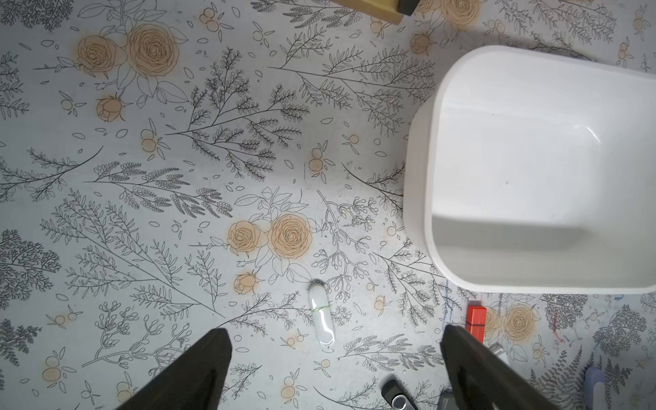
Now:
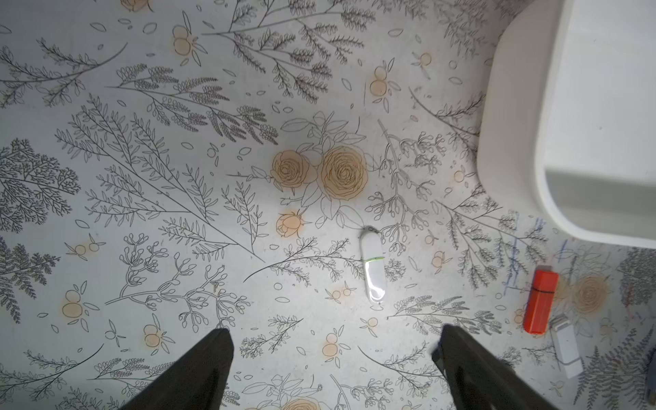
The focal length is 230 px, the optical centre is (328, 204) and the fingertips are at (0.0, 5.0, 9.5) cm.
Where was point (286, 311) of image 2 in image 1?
[246, 359]
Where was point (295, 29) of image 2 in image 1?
[243, 124]
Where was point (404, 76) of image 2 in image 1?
[336, 153]
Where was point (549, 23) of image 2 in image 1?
[427, 127]
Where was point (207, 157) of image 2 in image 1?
[172, 232]
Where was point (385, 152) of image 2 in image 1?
[325, 216]
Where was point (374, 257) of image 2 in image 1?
[321, 306]
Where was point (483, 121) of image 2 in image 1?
[405, 185]
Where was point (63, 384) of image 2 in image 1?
out of view
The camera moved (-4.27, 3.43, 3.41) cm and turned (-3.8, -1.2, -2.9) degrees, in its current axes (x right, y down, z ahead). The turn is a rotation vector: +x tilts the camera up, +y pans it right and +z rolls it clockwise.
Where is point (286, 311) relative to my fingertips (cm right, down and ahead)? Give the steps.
Same point in image 1: (246, 359)
Lens distortion: small
With the camera's turn undone = (246, 359) rotated by (3.8, 1.2, 2.9) degrees = (248, 333)
Disparity in x = 248 - 286 = -38 px
Pixels from centre = 248 - 328 = -80 px
Depth = (focal length * move right - pixels from centre * move ahead) / disparity = (230 * (-4.27) - (-80) * 3.41) / (-38) = (-982.1 - (-272.8)) / (-38) = -709.3 / (-38) = 18.7 cm
Right of the camera: about -3.5 cm
Down from the camera: about 8.1 cm
From the fingertips = (right, down, depth) - fingertips = (-3.5, 8.1, 18.7) - (0.0, 5.0, 9.5) = (-3.5, 3.1, 9.2) cm
Would closing now pinch that exact spot? no
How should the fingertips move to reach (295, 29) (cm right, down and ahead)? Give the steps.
Same point in image 1: (243, 124)
Lens distortion: small
With the camera's turn undone = (243, 124) rotated by (3.8, 1.2, 2.9) degrees = (251, 103)
Disparity in y = 103 - 29 = 74 px
Pixels from centre = 103 - 204 = -101 px
Depth = (focal length * move down - pixels from centre * move ahead) / disparity = (230 * 3.43 - (-101) * 3.41) / 74 = (788.9 - (-344.41)) / 74 = 1133.31 / 74 = 15.3 cm
Right of the camera: about -2.2 cm
Down from the camera: about -10.9 cm
From the fingertips = (right, down, depth) - fingertips = (-2.2, -10.9, 15.3) - (0.0, 5.0, 9.5) = (-2.2, -15.9, 5.8) cm
Would closing now pinch that exact spot? no
